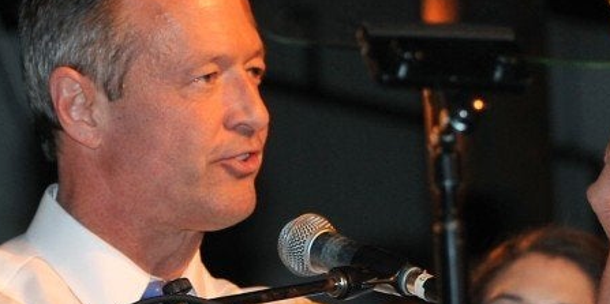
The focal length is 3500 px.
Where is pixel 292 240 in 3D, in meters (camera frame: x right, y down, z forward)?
(-0.02, 0.11, 4.46)

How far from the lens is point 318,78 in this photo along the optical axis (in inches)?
330

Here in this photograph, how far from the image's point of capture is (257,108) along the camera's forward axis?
510 cm

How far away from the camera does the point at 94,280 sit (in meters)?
5.05

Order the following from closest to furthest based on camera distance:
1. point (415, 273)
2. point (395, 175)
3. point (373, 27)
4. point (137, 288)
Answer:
point (373, 27), point (415, 273), point (137, 288), point (395, 175)

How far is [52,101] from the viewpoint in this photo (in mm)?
5454

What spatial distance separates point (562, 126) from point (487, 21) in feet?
9.43

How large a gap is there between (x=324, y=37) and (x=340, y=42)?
4 cm

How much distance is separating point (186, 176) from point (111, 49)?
34 centimetres

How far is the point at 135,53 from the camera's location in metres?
5.29

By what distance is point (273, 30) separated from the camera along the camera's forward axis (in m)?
7.18

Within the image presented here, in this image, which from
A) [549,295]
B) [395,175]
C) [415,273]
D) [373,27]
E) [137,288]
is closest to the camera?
[373,27]

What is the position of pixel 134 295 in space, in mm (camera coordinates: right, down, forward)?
(-247, 207, 5056)

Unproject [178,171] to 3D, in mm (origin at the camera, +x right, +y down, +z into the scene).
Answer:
(-185, 28, 5098)

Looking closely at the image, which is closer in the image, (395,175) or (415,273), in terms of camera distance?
(415,273)

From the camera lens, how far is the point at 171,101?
5160 mm

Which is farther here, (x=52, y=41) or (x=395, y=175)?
(x=395, y=175)

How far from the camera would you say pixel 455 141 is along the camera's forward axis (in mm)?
3466

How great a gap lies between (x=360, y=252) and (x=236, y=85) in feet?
2.90

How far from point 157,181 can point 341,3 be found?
6.07ft

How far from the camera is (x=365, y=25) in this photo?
3545mm

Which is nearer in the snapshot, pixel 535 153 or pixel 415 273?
pixel 415 273

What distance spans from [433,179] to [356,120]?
5020mm
